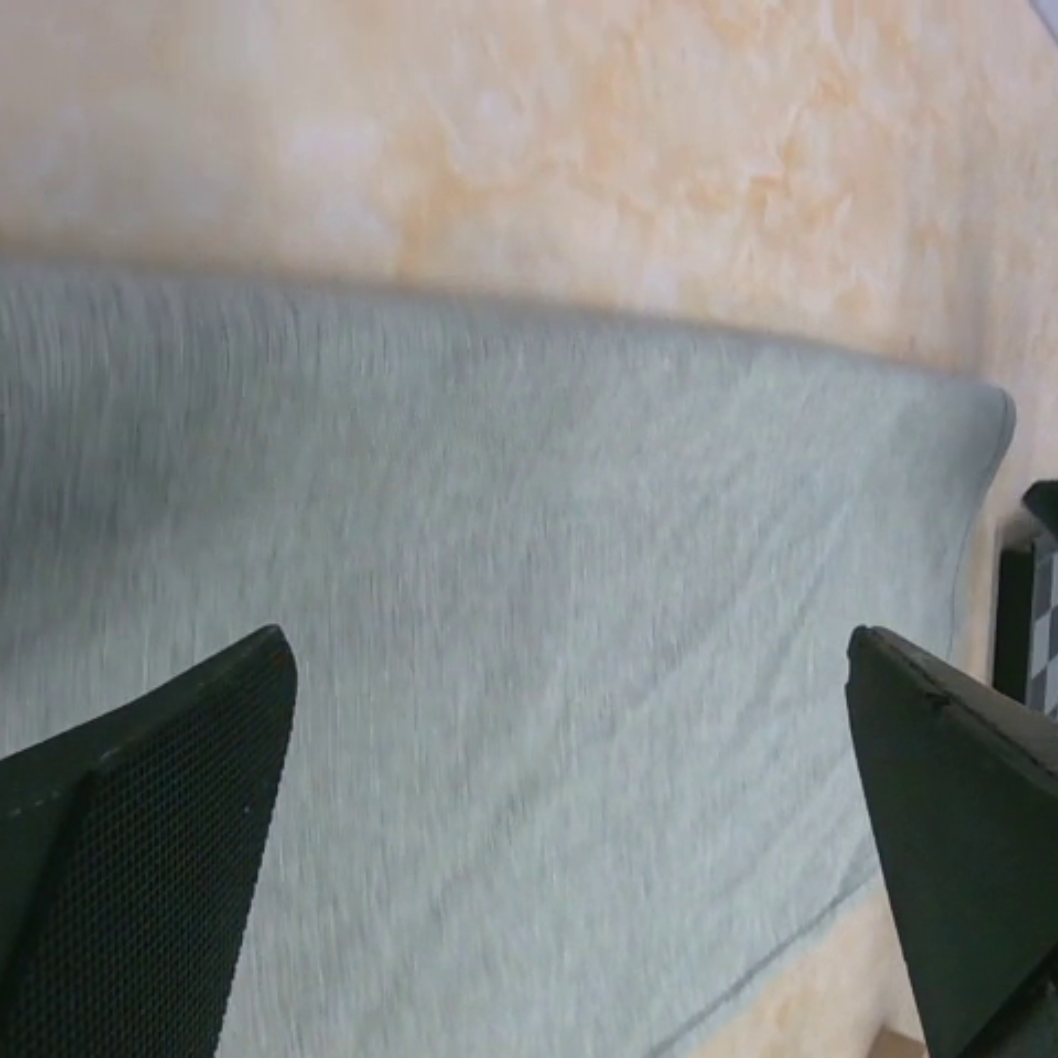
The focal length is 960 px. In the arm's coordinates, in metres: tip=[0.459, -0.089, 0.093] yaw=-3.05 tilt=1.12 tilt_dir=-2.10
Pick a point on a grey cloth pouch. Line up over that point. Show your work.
Grey cloth pouch: at (565, 516)
Spot straight below the gripper: (301, 612)
Error right in the image: about 0.083 m
Error up in the image: about 0.018 m
Image right, in the arm's axes = (cos(yaw), sin(yaw)) = (cos(-3.05), sin(-3.05)) = (-0.996, -0.091)
Image up, in the arm's axes = (-sin(yaw), cos(yaw)) = (0.091, -0.996)
Move = error right * image right + error up * image up = 0.083 * (-0.996, -0.091) + 0.018 * (0.091, -0.996) = (-0.081, -0.025) m
Goal = tip + move = (0.459, -0.089) + (-0.081, -0.025) = (0.378, -0.114) m
Distance to move = sqrt((-0.081)^2 + (-0.025)^2) = 0.085 m
Already lined up (within 0.02 m)? 0.085 >= 0.02, so no
